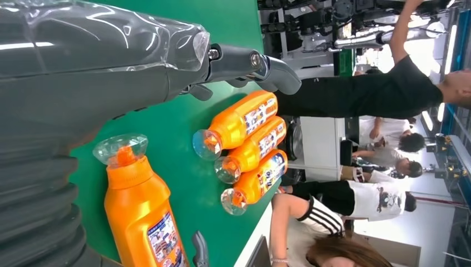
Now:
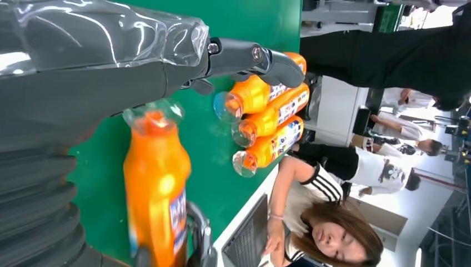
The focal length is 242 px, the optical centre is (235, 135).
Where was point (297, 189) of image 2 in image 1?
[296, 227]
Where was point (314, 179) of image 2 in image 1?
[310, 212]
